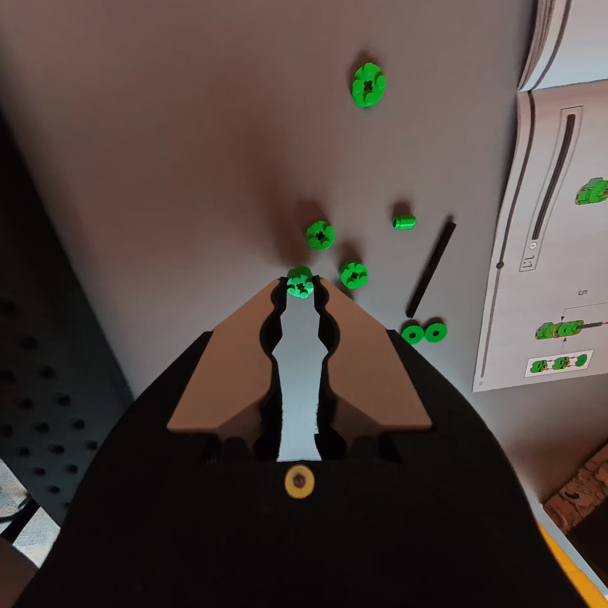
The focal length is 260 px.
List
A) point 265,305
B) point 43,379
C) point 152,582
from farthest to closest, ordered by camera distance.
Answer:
point 43,379 → point 265,305 → point 152,582

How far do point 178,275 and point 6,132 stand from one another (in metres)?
0.098

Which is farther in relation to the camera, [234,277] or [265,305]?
[234,277]

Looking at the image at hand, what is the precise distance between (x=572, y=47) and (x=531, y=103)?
2.1cm

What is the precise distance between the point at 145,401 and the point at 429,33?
18.8cm

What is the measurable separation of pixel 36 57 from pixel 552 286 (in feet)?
1.010

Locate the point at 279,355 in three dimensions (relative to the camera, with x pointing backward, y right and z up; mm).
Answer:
(-185, -18, -37)

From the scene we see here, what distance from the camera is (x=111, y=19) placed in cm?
11.1

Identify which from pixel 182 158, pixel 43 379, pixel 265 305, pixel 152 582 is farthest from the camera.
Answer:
pixel 43 379

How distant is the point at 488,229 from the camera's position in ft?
0.510

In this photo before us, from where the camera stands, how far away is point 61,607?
3.7 centimetres

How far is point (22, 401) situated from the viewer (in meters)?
0.163

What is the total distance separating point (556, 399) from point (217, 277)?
287mm

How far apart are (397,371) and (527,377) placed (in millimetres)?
197

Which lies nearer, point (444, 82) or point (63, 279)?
point (444, 82)

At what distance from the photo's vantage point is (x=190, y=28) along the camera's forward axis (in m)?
0.113

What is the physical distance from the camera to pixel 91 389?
16.7 centimetres

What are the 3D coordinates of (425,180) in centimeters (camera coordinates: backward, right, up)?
(-14.3, 6.8, 6.9)

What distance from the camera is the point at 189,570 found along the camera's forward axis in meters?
0.040

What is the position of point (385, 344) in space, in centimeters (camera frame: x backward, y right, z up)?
(-8.9, 2.8, -1.4)

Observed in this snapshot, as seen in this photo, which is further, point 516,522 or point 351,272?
point 351,272

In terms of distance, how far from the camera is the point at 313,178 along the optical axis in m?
0.140

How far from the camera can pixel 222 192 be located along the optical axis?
0.140 meters
